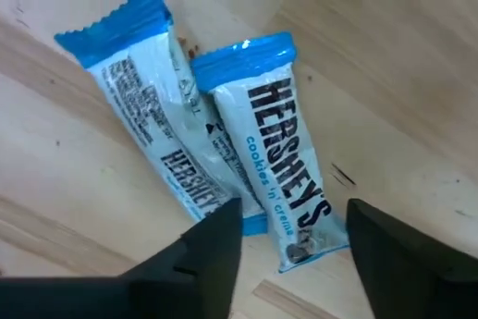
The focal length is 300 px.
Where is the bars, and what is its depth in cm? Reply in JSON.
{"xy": [248, 158], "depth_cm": 9.6}
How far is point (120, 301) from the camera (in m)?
0.04
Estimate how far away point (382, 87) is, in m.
0.10
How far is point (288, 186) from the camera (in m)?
0.10
